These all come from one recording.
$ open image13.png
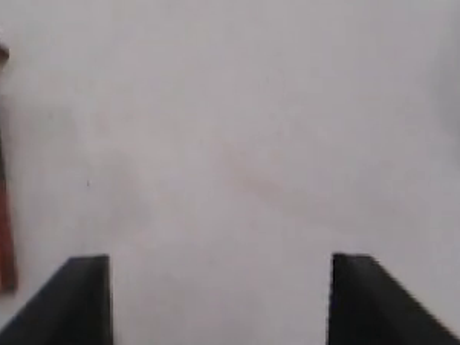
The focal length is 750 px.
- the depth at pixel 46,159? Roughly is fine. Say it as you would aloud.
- One hundred ninety-eight millimetres
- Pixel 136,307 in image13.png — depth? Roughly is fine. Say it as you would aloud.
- Two hundred millimetres
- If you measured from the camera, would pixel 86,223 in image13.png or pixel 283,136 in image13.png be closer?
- Pixel 86,223 in image13.png
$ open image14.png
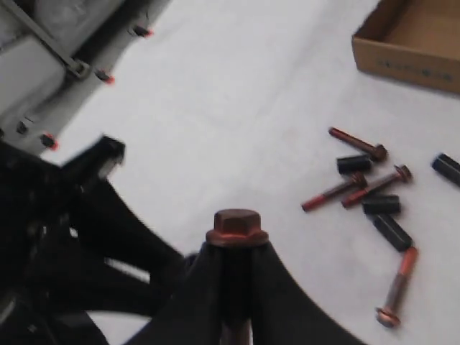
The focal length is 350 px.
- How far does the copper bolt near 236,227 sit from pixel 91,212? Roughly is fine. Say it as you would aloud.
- One hundred eight millimetres
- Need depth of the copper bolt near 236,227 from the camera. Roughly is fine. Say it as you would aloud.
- One hundred five millimetres
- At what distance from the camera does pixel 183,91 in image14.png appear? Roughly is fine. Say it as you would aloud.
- Six hundred four millimetres
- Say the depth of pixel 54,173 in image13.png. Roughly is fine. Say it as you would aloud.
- One hundred ninety-eight millimetres
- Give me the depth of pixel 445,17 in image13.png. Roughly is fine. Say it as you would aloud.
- Two hundred eighty-two millimetres
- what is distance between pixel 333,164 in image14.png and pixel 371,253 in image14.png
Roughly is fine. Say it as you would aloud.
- One hundred nine millimetres
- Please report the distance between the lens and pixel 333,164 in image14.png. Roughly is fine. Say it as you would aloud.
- Four hundred eleven millimetres
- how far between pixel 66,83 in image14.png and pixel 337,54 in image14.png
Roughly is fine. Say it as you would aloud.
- Two thousand four hundred six millimetres
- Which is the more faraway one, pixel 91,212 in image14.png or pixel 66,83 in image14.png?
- Pixel 66,83 in image14.png
